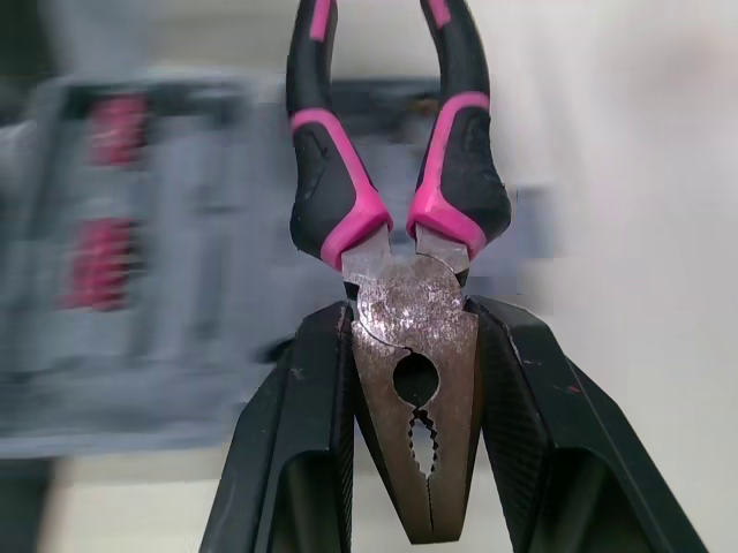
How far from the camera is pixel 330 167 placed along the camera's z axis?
0.095m

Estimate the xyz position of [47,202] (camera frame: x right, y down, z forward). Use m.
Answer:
(-0.172, -0.039, 0.236)

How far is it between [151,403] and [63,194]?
125 mm

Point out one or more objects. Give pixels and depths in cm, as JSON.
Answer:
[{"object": "pliers", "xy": [411, 312], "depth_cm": 8.5}]

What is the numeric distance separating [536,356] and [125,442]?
182mm

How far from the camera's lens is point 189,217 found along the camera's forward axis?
234 millimetres

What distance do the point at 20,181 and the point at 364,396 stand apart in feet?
0.791

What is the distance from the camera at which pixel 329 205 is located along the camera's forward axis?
0.304ft

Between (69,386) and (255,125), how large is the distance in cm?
15.8

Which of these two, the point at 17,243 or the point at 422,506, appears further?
the point at 17,243

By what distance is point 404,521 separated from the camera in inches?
3.15

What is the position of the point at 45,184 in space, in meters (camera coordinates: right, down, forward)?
(-0.175, -0.049, 0.238)

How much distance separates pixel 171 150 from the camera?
0.248 m

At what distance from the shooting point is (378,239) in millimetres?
91

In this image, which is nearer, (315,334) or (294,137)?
(315,334)

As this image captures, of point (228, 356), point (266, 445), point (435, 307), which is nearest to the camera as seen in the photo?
point (266, 445)

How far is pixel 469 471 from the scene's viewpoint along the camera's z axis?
8.0 centimetres

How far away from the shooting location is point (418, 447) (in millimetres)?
81
